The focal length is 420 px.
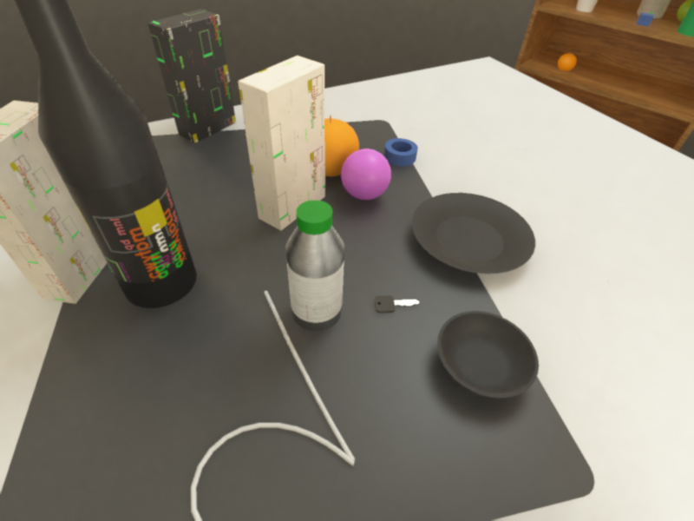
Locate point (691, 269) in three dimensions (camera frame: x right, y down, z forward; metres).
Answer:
(0.417, 0.011, 0.502)

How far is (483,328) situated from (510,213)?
0.631ft

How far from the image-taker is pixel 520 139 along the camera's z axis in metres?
0.709

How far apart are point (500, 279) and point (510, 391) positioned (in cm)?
15.1

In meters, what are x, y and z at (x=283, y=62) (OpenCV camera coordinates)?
(-0.068, -0.212, 0.446)

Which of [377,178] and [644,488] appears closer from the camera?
[644,488]

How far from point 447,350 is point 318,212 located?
0.597 feet

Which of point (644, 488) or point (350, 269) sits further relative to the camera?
point (350, 269)

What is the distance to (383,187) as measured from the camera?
0.541 meters

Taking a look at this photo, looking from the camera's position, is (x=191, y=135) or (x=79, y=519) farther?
(x=191, y=135)

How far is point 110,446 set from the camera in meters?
0.335

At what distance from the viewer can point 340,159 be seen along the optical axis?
564mm

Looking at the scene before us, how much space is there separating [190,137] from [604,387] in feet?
2.097

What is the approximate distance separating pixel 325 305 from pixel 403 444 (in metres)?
0.137

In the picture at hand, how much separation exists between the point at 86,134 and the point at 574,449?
1.487 ft

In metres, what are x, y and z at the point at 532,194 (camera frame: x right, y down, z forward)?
(0.267, -0.096, 0.599)

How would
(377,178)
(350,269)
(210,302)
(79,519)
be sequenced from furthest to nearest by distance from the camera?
1. (377,178)
2. (350,269)
3. (210,302)
4. (79,519)

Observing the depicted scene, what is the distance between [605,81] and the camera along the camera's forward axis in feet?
5.175

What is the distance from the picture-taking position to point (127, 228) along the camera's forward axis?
356mm

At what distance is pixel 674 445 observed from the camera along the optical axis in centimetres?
35.3

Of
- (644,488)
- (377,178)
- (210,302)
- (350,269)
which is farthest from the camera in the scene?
(377,178)

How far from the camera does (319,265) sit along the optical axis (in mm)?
353

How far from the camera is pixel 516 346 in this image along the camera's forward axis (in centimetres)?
40.1
